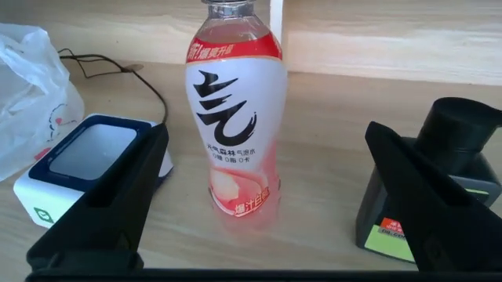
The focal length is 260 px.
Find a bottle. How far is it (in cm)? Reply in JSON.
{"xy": [234, 117], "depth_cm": 15.3}
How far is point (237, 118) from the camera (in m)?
0.154
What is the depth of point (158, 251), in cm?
23.7
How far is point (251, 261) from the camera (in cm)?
22.3
